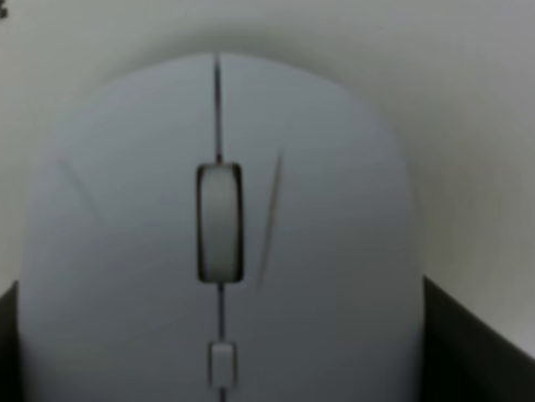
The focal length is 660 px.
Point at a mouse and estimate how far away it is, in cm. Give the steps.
Position in the image: (221, 232)
Edges: (26, 226), (415, 226)
Size in pixels = 415 - 26 = 389 px
Physical size ~ 5.6 cm
Depth = focal length * physical size / size in pixels = 660 * 5.6 / 389 = 9.5 cm
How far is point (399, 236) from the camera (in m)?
0.096
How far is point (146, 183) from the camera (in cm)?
9.5
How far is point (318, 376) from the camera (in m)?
0.094
